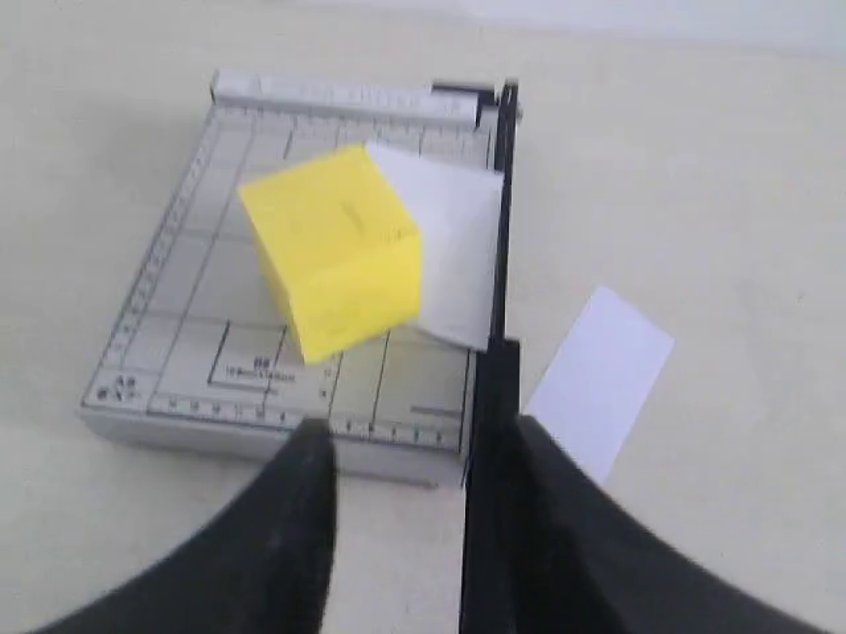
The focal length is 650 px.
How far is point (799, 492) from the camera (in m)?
0.315
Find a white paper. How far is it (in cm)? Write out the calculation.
Position in the image: (595, 388)
Edge pixels: (554, 358), (641, 406)
Size in the image = √((641 - 554)² + (406 - 358)²) = 99 px
Physical size ≈ 5.0 cm
Depth = focal length · physical size / size in the image = 650 · 5.0 / 99 = 32.8 cm
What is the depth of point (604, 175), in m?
0.429
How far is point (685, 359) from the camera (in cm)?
35.4
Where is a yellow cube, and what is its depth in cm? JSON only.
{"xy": [336, 234], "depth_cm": 27.2}
